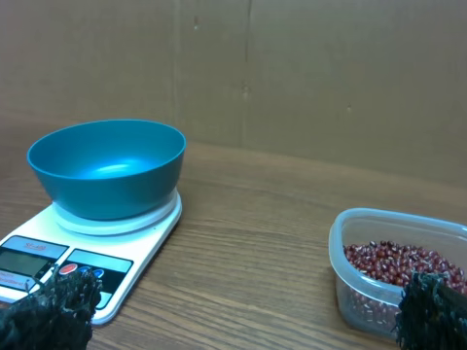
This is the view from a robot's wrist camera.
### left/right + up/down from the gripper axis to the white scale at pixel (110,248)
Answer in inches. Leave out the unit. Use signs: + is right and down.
(-5.9, 5.3)

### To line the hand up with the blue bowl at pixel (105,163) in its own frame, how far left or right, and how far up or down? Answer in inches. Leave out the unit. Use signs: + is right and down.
(-8.0, 3.7)

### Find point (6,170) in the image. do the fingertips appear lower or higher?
lower

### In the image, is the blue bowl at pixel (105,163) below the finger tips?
no

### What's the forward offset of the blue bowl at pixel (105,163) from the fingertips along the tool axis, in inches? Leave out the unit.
12.7

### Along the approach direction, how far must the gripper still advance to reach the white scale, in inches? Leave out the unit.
7.5

